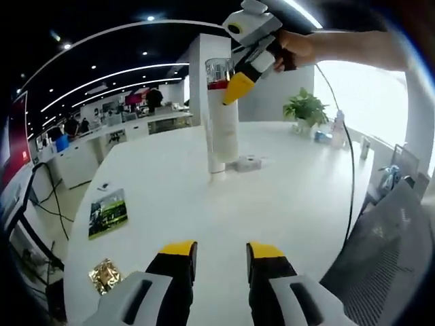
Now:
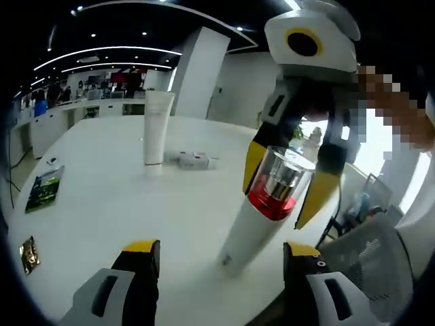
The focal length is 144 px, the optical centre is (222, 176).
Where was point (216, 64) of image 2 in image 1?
hidden
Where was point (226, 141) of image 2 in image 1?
[264, 140]
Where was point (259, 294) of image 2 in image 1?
[326, 258]
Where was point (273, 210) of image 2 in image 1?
moved
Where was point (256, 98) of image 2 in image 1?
[274, 90]
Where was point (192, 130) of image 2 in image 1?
hidden
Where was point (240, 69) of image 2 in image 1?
hidden
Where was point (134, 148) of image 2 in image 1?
[187, 161]
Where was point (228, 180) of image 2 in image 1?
[280, 175]
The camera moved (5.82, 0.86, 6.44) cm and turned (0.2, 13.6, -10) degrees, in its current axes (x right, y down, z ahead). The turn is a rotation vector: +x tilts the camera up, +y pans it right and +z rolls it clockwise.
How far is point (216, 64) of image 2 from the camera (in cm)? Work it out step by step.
Match in image 1: hidden, so can't triangulate
Estimated depth ≈ 222.4 cm
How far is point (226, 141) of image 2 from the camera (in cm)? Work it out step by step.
Match in image 1: (264, 140)
Lens distortion: small
With the camera's turn undone = (264, 140) rotated by (-0.2, -13.6, 10) degrees = (234, 147)
Shift in x = 234 − 226 = 8 px, too small to triangulate
Estimated depth ≈ 74.0 cm
